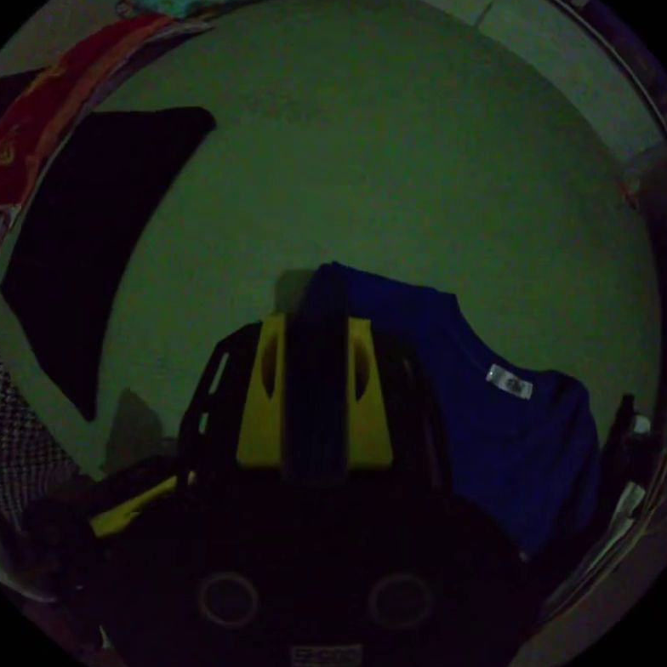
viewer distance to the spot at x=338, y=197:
21.8 centimeters
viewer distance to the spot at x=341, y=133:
22.4 centimeters
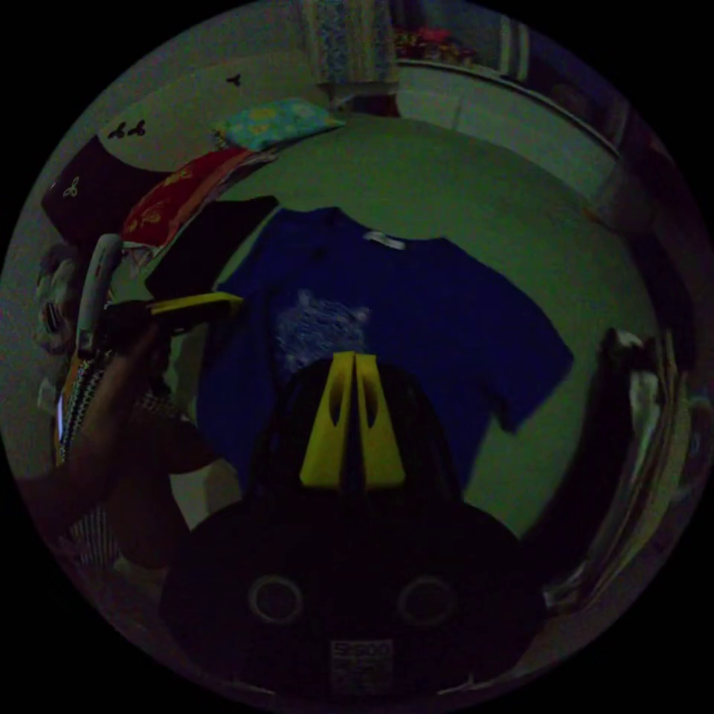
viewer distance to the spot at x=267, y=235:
41.5 centimeters
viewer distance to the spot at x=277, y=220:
42.6 centimeters
